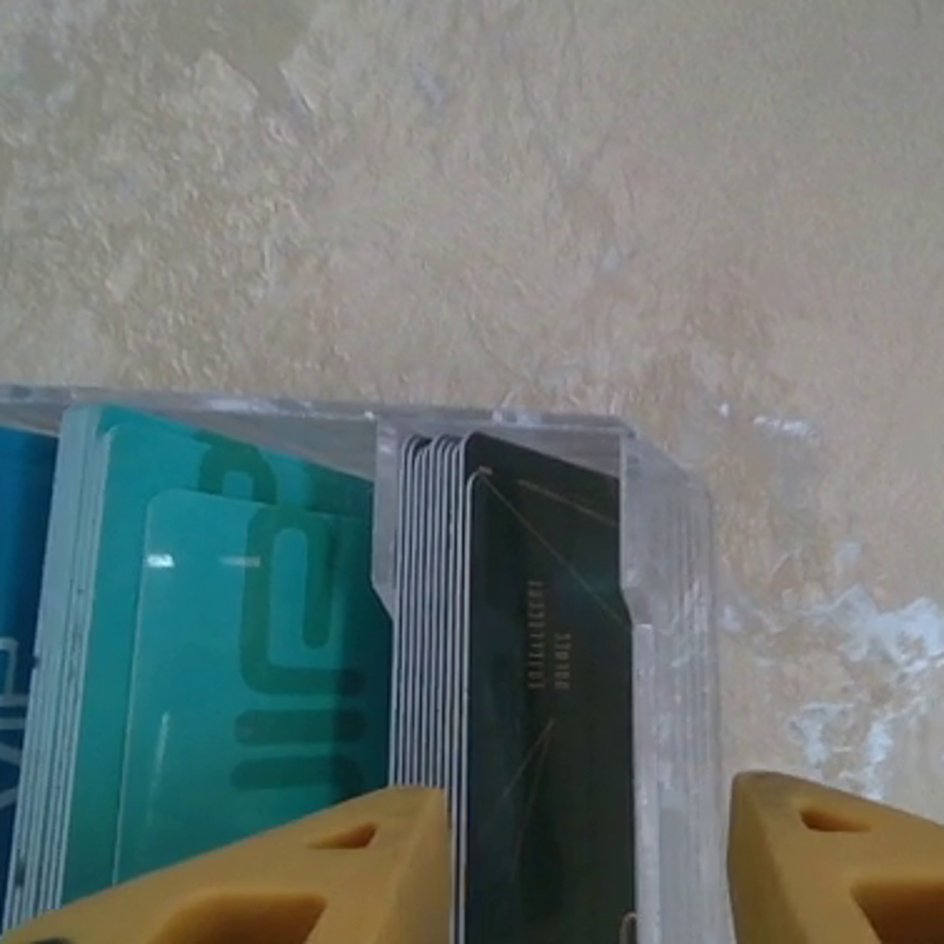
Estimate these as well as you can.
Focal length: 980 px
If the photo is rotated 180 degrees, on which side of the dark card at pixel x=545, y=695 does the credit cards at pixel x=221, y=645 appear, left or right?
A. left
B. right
B.
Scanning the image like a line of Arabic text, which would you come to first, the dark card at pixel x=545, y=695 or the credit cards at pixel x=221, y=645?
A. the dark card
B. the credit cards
A.
